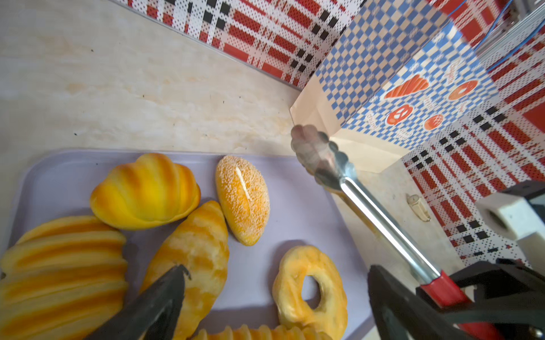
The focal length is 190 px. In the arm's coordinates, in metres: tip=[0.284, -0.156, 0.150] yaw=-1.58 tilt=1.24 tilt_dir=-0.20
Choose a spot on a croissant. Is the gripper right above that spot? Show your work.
Croissant: at (197, 255)
Going straight down, the gripper lands at: (210, 309)
Offset right in the picture ≈ -0.024 m
Offset up in the picture ≈ 0.033 m
Picture right, in the arm's axes = (cos(yaw), sin(yaw)) = (cos(-1.58), sin(-1.58)) = (-0.009, -1.000)
Picture up, in the arm's axes = (-sin(yaw), cos(yaw)) = (1.000, -0.009)
Move = offset right × picture right + offset up × picture up = -0.024 × (-0.009, -1.000) + 0.033 × (1.000, -0.009) = (0.033, 0.024) m
New position = tip + move = (0.284, -0.156) + (0.033, 0.024) = (0.317, -0.132) m
Length of the move = √(0.033² + 0.024²) = 0.041 m
Lined up (within 0.02 m)? 0.041 ≥ 0.02, so no
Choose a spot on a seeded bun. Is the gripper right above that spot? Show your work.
Seeded bun: at (243, 200)
Going straight down, the gripper lands at: (210, 309)
Offset right in the picture ≈ 0.008 m
Offset up in the picture ≈ 0.092 m
Picture right, in the arm's axes = (cos(yaw), sin(yaw)) = (cos(-1.58), sin(-1.58)) = (-0.009, -1.000)
Picture up, in the arm's axes = (-sin(yaw), cos(yaw)) = (1.000, -0.009)
Move = offset right × picture right + offset up × picture up = 0.008 × (-0.009, -1.000) + 0.092 × (1.000, -0.009) = (0.092, -0.009) m
New position = tip + move = (0.284, -0.156) + (0.092, -0.009) = (0.376, -0.165) m
Length of the move = √(0.092² + (-0.009)²) = 0.092 m
Lined up (within 0.02 m)? 0.092 ≥ 0.02, so no
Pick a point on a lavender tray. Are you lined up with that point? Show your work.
Lavender tray: at (294, 206)
Going straight down, the gripper lands at: (210, 309)
Offset right in the picture ≈ 0.114 m
Offset up in the picture ≈ 0.142 m
Picture right, in the arm's axes = (cos(yaw), sin(yaw)) = (cos(-1.58), sin(-1.58)) = (-0.009, -1.000)
Picture up, in the arm's axes = (-sin(yaw), cos(yaw)) = (1.000, -0.009)
Move = offset right × picture right + offset up × picture up = 0.114 × (-0.009, -1.000) + 0.142 × (1.000, -0.009) = (0.141, -0.115) m
New position = tip + move = (0.284, -0.156) + (0.141, -0.115) = (0.425, -0.271) m
Length of the move = √(0.141² + (-0.115)²) = 0.182 m
Lined up (within 0.02 m)? 0.182 ≥ 0.02, so no
